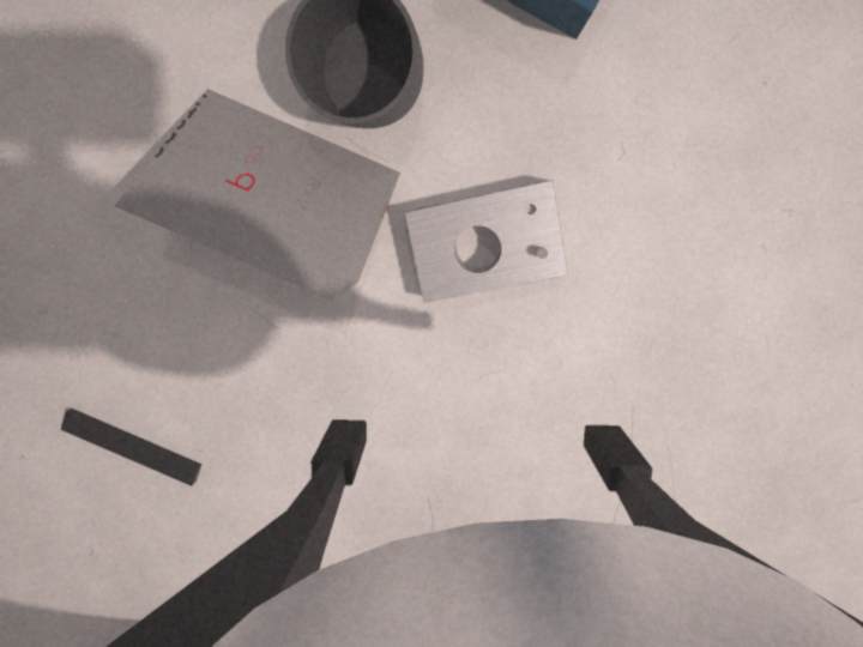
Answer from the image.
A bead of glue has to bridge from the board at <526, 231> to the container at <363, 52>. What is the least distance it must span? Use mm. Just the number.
35
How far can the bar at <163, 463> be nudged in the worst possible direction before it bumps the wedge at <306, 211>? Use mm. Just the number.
122
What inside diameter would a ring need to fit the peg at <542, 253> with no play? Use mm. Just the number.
4
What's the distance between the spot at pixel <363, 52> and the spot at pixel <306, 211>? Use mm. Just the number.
71
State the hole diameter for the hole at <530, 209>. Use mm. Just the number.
4
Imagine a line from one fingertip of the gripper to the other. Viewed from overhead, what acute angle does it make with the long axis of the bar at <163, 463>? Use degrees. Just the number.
22
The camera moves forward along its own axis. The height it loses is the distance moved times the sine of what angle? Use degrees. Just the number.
75
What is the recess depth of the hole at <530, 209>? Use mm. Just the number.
4
